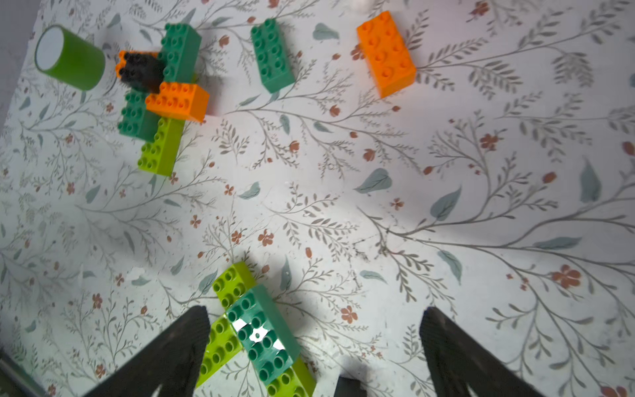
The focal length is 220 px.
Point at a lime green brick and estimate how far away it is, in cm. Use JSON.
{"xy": [234, 282], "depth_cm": 21.6}
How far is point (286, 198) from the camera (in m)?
0.233
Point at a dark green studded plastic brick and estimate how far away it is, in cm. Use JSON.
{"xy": [274, 68], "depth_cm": 22.9}
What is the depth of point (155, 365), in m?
0.066
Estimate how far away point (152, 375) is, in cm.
6.5
